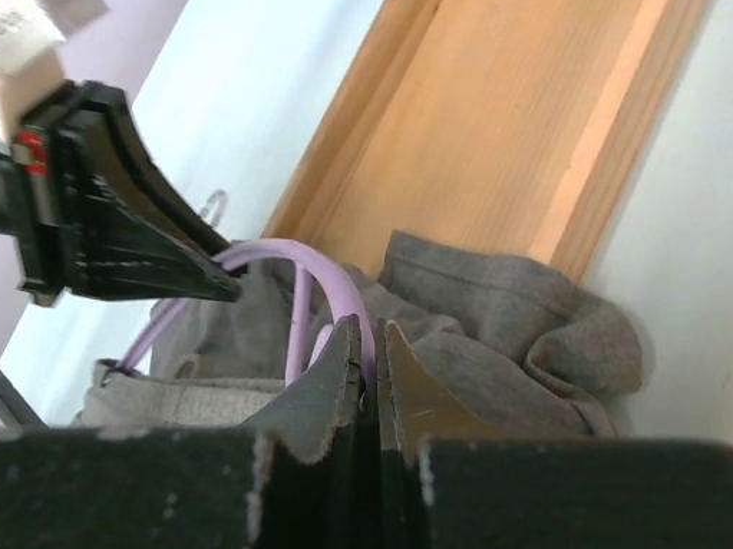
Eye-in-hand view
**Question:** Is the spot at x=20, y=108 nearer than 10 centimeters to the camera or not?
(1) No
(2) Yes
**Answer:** (1) No

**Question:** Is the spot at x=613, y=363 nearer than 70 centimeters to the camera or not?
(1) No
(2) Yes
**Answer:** (2) Yes

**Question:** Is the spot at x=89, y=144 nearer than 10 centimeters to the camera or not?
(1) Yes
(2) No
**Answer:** (2) No

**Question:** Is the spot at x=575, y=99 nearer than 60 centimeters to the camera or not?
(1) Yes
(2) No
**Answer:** (1) Yes

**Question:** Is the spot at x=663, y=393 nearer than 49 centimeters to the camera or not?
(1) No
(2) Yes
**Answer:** (2) Yes

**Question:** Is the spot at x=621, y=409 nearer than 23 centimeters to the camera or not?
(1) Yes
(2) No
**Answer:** (2) No

